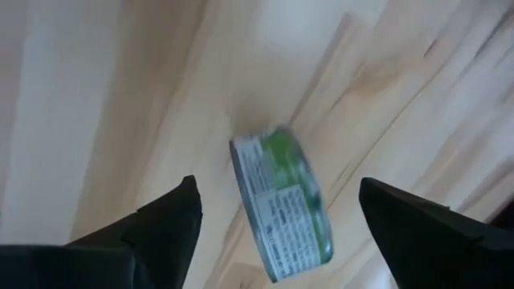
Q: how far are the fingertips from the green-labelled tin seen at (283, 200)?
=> 0.005 m.
